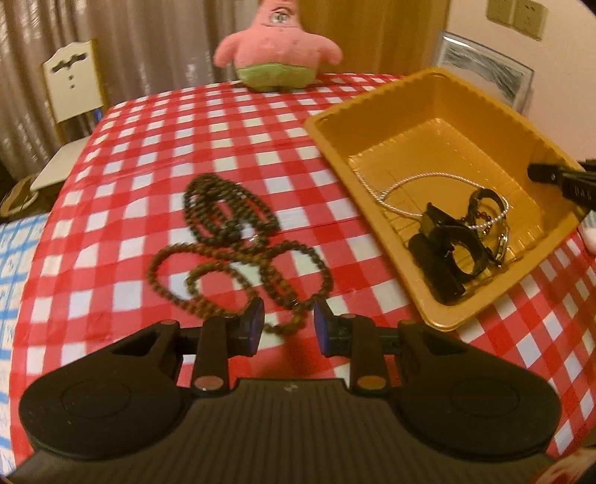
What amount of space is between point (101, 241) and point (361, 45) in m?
0.658

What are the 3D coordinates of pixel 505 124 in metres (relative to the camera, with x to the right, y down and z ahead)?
(0.234, -0.122, 0.217)

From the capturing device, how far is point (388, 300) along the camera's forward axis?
0.696 ft

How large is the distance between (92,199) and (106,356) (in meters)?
0.306

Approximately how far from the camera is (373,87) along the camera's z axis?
52.8 cm

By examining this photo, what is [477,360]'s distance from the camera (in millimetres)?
60

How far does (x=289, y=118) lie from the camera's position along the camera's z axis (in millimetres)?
413

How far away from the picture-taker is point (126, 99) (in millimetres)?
1172

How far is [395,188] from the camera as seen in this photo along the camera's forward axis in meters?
0.287

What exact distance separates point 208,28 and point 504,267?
143.8cm

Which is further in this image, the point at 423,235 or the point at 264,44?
the point at 264,44

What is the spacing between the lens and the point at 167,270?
0.735ft

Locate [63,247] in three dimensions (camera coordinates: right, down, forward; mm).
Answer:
(-253, 13, 232)

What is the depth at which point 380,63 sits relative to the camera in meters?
0.580

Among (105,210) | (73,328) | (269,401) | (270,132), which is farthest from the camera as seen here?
(270,132)

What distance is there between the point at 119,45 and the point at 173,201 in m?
1.320

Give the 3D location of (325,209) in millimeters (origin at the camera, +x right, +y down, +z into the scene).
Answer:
(35, -27, 280)

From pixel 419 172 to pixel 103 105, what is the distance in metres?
1.435

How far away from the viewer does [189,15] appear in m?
0.937

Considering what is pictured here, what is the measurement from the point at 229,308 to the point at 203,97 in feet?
1.454

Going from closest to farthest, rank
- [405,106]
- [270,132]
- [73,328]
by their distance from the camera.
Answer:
1. [73,328]
2. [405,106]
3. [270,132]

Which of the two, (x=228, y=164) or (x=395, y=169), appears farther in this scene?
(x=228, y=164)
